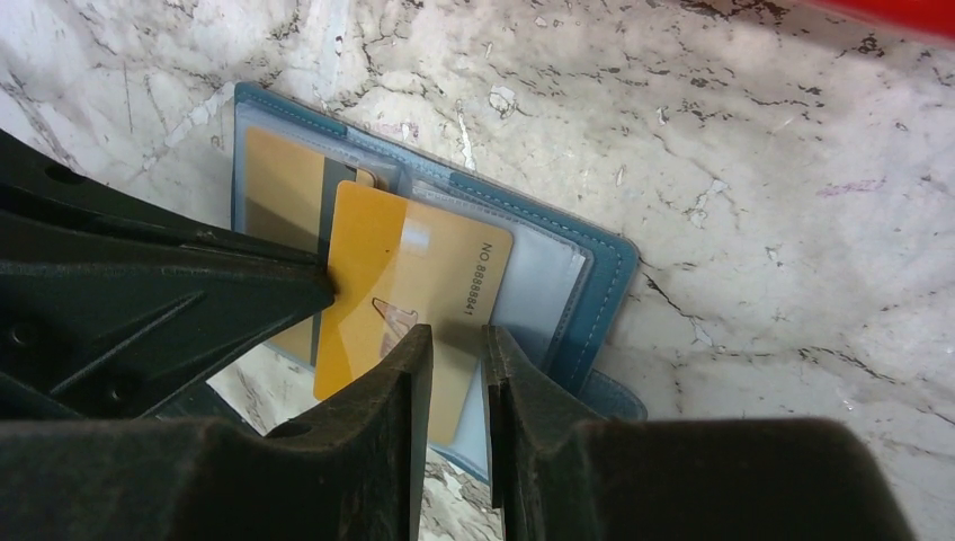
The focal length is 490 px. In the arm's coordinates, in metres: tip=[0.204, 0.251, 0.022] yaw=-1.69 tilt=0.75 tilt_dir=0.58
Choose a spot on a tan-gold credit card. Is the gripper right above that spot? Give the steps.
Tan-gold credit card: at (416, 258)
Where the gripper would land: (465, 329)
Error right in the picture ≈ -0.018 m
Error up in the picture ≈ 0.021 m
Picture right, in the arm's axes = (cos(yaw), sin(yaw)) = (cos(-1.69), sin(-1.69)) = (-0.119, -0.993)
Picture up, in the arm's axes = (-sin(yaw), cos(yaw)) = (0.993, -0.119)
Move = error right · picture right + error up · picture up = -0.018 · (-0.119, -0.993) + 0.021 · (0.993, -0.119) = (0.023, 0.015) m
Target = tip + move = (0.204, 0.251) + (0.023, 0.015) = (0.227, 0.266) m
Distance to move = √(0.023² + 0.015²) = 0.027 m
Lined up (within 0.02 m)? 0.027 ≥ 0.02, so no
